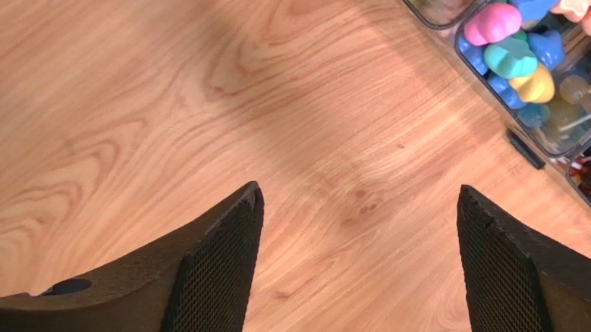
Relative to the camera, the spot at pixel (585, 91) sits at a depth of 229 mm.
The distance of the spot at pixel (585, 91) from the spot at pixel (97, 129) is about 238 mm.
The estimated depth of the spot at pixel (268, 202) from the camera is 266 mm.
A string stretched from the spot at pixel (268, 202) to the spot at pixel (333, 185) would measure 35 mm.
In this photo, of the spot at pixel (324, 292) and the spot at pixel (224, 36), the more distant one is the spot at pixel (324, 292).
